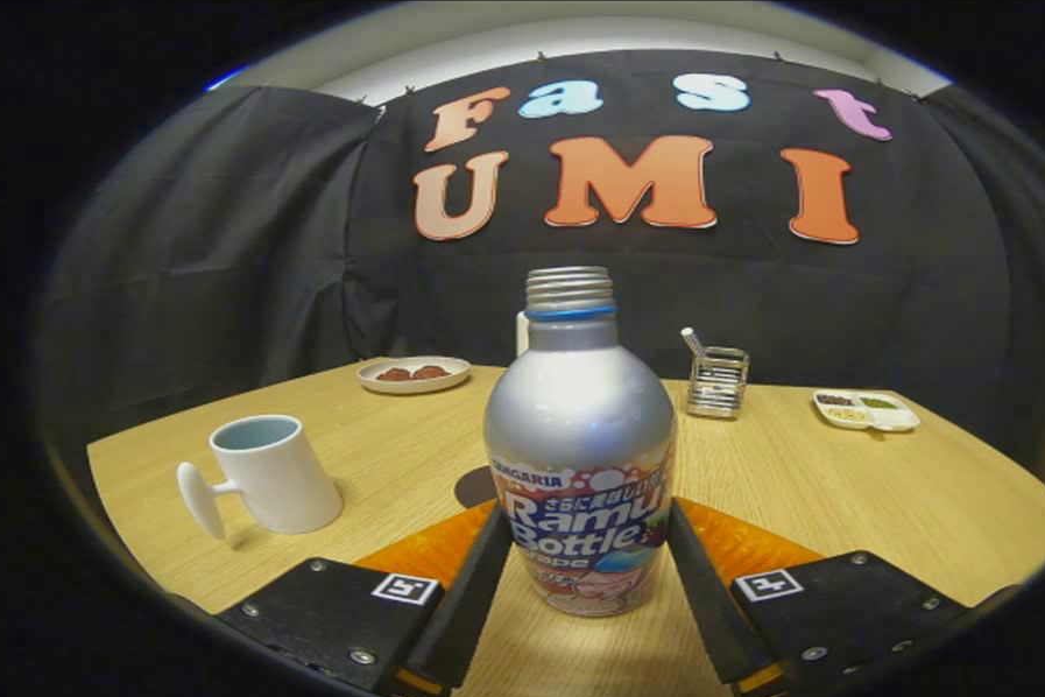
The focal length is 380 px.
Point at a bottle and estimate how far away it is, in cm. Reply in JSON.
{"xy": [579, 451], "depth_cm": 10.4}
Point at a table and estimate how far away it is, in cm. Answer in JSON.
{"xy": [869, 485], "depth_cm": 28.0}
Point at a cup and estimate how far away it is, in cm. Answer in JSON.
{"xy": [273, 474], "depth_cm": 18.8}
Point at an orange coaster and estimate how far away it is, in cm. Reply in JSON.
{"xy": [754, 543], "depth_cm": 10.1}
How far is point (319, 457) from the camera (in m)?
0.341
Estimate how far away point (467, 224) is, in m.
0.839
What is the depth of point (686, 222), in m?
0.709
